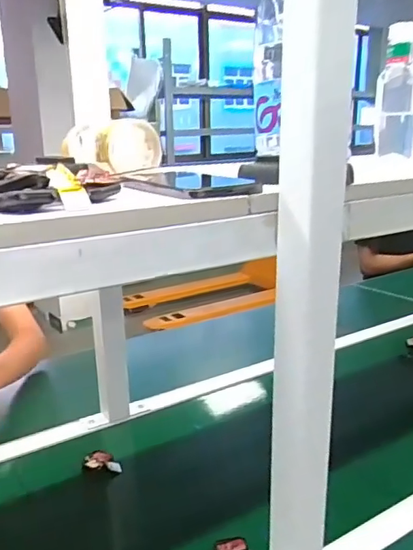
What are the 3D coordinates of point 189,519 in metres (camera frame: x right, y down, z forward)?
(-0.030, 0.442, 0.935)

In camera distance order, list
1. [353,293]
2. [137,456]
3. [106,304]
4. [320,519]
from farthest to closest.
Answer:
[353,293], [137,456], [106,304], [320,519]

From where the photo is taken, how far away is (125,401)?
34.25 inches

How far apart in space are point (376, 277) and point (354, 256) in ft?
0.445

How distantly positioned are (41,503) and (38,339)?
422mm

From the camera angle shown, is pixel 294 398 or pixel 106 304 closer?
pixel 294 398

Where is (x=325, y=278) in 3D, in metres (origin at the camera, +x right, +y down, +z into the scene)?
(0.101, 0.003, 0.454)

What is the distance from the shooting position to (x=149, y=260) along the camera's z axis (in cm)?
39.7

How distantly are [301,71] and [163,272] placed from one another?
0.186m

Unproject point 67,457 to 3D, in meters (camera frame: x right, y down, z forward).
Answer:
(-0.239, 0.313, 0.883)

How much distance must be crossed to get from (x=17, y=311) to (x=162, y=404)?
13.84 inches

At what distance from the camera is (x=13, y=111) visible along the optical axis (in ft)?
8.880

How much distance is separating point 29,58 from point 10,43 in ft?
0.449

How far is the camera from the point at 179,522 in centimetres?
93.9

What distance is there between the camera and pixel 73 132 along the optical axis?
64.9 centimetres

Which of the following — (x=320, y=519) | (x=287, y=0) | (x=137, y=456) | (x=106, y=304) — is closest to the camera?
(x=287, y=0)

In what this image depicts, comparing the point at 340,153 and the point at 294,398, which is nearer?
the point at 340,153

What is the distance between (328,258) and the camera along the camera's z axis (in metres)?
0.457

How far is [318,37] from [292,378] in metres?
0.279

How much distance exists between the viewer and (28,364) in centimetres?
101.2

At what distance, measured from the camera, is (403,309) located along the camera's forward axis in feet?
4.908

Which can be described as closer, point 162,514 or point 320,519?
point 320,519

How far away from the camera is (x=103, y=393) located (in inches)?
33.97
